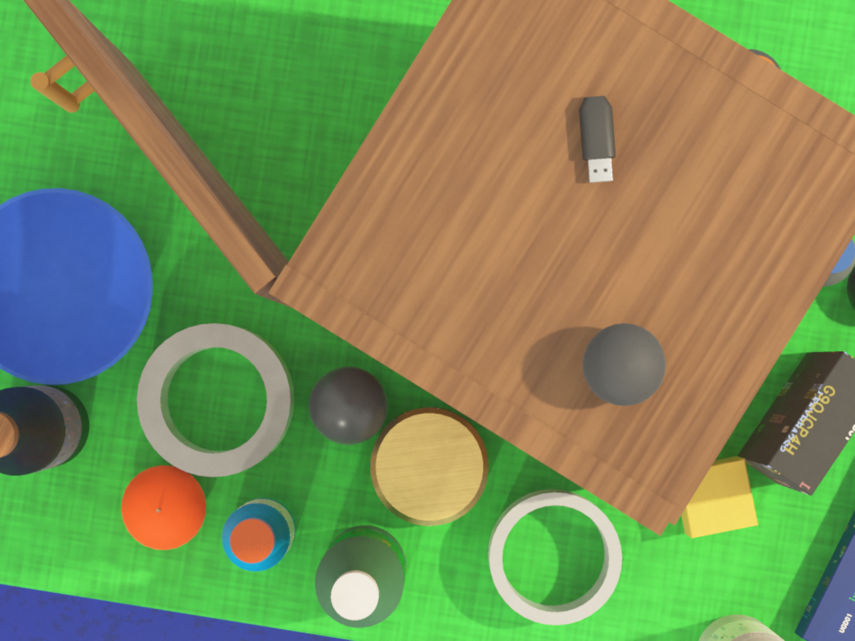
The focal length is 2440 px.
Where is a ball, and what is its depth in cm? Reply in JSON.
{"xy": [624, 364], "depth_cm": 123.6}
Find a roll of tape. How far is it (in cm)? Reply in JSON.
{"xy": [162, 419], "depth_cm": 173.2}
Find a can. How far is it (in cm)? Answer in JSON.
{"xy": [429, 466], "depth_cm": 174.3}
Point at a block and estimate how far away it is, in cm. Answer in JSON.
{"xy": [721, 501], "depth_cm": 172.9}
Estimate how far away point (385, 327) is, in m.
1.279
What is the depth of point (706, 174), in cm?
128.0
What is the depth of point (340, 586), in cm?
154.6
